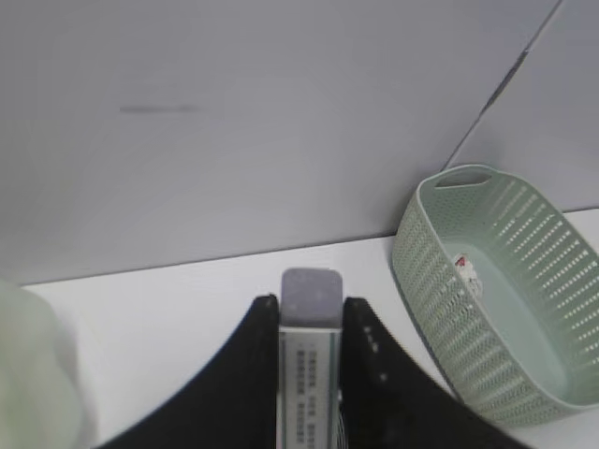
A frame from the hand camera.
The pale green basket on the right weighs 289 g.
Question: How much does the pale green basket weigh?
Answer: 289 g

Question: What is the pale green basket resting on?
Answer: A white surface

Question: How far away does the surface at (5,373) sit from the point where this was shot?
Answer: 0.311 m

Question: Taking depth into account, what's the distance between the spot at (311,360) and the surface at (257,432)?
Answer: 0.032 m

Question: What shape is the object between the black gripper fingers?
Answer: It is long and narrow, with a rounded grey top.

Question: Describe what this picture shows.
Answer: A black gripper is around an upright object with a grey top, above a white surface with a pale green container holding a small item on the right, part of another pale green object on the left, and a grey wall or panel behind.

